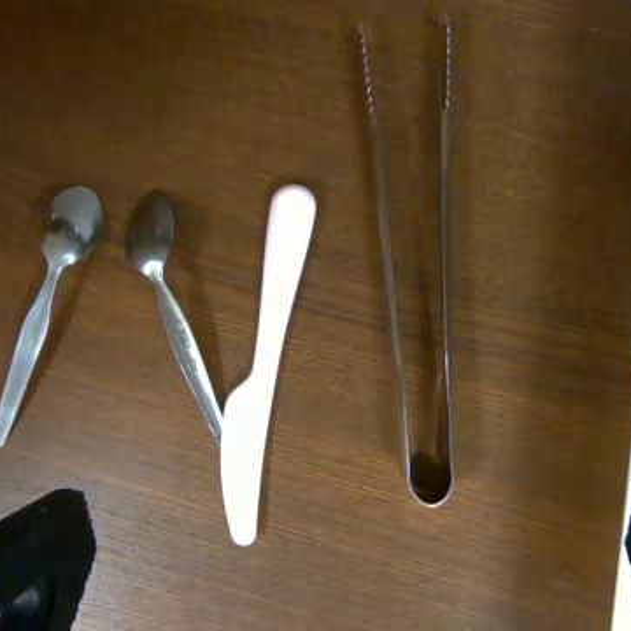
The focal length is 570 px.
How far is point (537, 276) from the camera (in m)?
0.271
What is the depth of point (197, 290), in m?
0.282
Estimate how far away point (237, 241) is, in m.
0.282
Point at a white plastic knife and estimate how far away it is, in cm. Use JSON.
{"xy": [248, 405], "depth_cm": 27.7}
